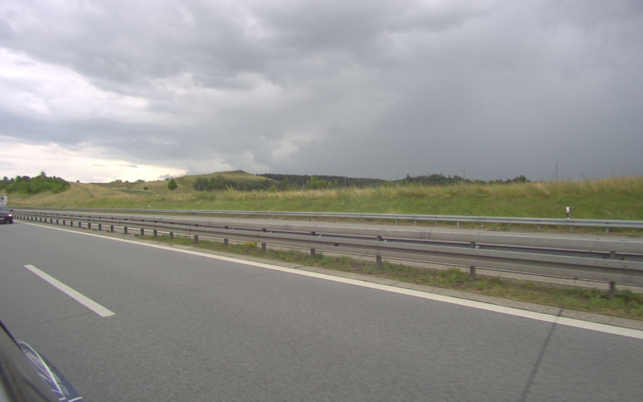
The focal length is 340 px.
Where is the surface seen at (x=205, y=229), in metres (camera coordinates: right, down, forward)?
(-3.99, 0.95, 11.67)

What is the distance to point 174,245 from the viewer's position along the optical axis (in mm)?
12381

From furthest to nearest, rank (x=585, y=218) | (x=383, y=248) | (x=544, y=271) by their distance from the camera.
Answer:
(x=585, y=218) > (x=383, y=248) > (x=544, y=271)

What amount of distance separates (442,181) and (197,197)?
32.7m

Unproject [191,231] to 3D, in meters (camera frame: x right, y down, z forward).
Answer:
(-4.79, 1.09, 12.46)

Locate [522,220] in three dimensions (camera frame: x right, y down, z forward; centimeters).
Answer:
(1041, 97, 1778)

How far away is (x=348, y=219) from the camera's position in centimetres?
2605

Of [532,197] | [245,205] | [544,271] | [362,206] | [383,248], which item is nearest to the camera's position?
[544,271]

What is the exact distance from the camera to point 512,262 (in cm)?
570

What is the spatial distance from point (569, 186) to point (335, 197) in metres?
16.7

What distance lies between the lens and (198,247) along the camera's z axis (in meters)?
11.4

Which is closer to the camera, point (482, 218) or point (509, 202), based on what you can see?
point (482, 218)

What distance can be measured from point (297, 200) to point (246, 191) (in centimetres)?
909

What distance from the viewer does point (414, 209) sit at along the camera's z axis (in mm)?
23896

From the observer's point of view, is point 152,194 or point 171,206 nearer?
point 171,206

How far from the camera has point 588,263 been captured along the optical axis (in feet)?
16.4

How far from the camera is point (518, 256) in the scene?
5547 mm

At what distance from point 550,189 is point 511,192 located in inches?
78.8

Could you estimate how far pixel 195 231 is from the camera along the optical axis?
12.3 meters

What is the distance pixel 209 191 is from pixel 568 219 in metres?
38.8

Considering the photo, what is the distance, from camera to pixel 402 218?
22235 mm

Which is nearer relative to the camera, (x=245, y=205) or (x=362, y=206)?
(x=362, y=206)

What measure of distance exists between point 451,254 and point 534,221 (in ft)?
45.6
